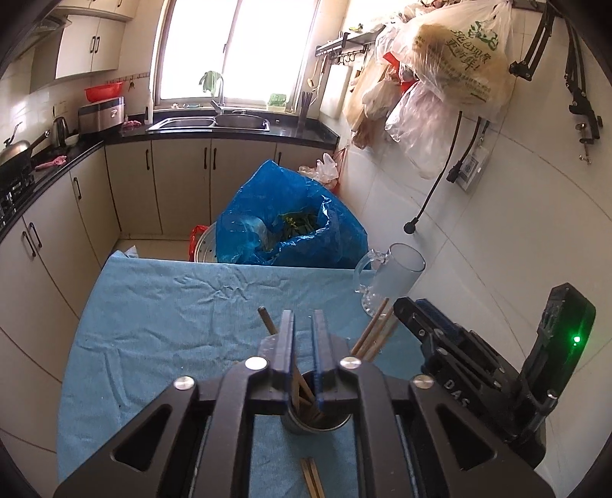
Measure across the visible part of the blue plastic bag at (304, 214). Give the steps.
Actual span ≈ 39.9 cm
Edges: (225, 210), (355, 218)
Span in the image = √((355 − 225)² + (218 − 210)²) = 130 px
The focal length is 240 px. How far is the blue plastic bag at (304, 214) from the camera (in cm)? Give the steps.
Distance from the camera = focal length × actual span ÷ span in the image = 240 × 39.9 ÷ 130 = 73.7 cm
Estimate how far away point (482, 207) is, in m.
0.40
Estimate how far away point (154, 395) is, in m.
0.26
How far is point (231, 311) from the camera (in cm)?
41.2
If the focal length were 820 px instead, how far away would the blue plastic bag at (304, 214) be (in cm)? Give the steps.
Distance from the camera = focal length × actual span ÷ span in the image = 820 × 39.9 ÷ 130 = 251.7 cm
